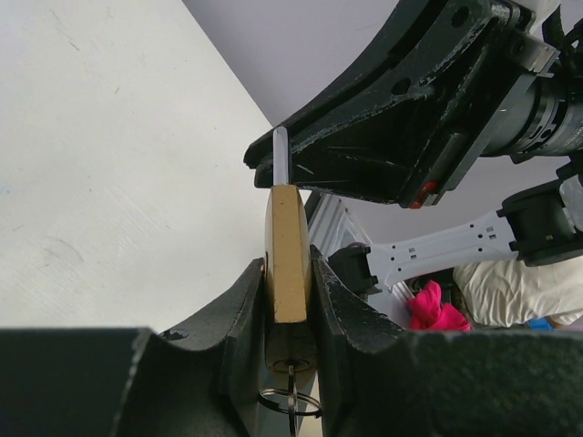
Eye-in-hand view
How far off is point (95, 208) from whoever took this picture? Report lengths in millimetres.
~398 mm.

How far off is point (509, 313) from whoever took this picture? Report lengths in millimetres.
~1679 mm.

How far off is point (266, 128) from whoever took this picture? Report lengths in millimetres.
~731 mm.

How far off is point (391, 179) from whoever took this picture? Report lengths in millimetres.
~196 mm.

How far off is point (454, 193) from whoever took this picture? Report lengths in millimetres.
~778 mm.

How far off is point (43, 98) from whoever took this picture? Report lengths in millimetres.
~394 mm.

